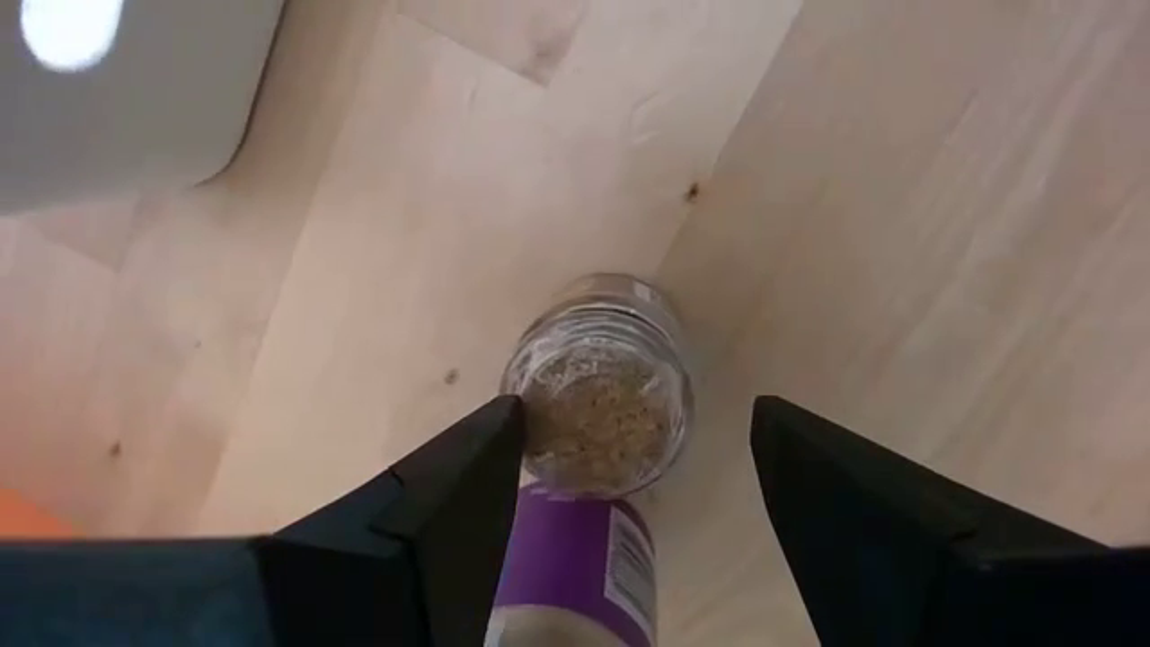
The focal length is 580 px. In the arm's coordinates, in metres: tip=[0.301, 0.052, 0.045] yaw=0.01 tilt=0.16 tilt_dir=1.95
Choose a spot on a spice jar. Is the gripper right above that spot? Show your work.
Spice jar: at (597, 374)
Spot straight below the gripper: (633, 429)
Gap right in the picture: about -0.007 m
Gap up in the picture: about 0.011 m
Picture right, in the arm's axes = (cos(yaw), sin(yaw)) = (cos(0.01), sin(0.01)) = (1.000, 0.010)
Picture up, in the arm's axes = (-sin(yaw), cos(yaw)) = (-0.010, 1.000)
Move = gap right * picture right + gap up * picture up = -0.007 * (1.000, 0.010) + 0.011 * (-0.010, 1.000) = (-0.007, 0.011) m
Goal = tip + move = (0.301, 0.052) + (-0.007, 0.011) = (0.294, 0.063) m
Distance to move = sqrt((-0.007)^2 + 0.011^2) = 0.013 m
Lined up (within 0.02 m)? 0.013 < 0.02, so yes
